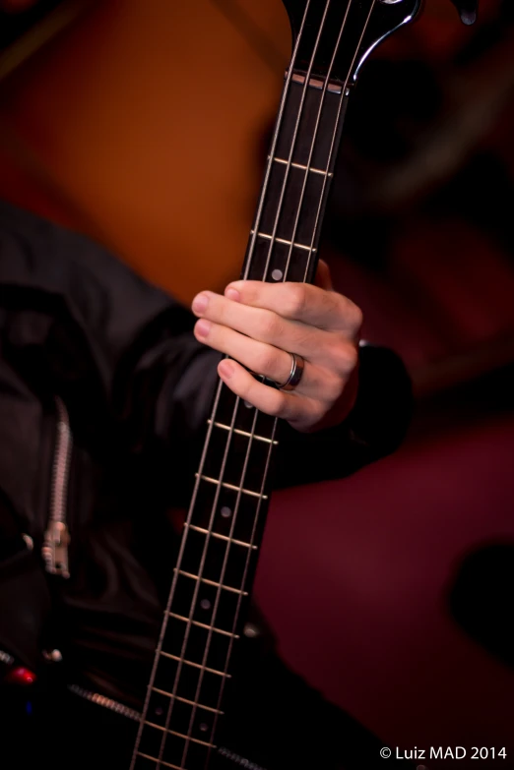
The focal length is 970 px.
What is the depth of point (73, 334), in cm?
73.2
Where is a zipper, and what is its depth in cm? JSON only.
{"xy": [59, 499], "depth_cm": 69.0}
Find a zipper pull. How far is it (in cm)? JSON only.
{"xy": [56, 549], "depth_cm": 67.5}
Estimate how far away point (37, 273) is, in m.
0.731
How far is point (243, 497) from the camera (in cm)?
60.1
